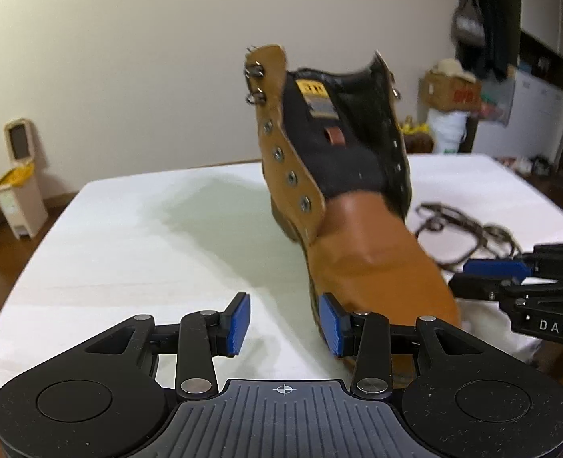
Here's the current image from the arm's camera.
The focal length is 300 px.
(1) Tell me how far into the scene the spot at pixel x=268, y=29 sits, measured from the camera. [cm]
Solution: about 139.1 centimeters
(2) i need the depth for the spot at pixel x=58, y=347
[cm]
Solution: about 17.8 centimeters
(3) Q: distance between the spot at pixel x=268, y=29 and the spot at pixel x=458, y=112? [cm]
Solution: about 133.0 centimeters
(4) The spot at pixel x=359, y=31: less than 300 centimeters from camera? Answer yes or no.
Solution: yes
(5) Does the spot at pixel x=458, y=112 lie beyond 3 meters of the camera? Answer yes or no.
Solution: no
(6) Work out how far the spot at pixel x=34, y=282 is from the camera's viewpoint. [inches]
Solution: about 9.2 inches
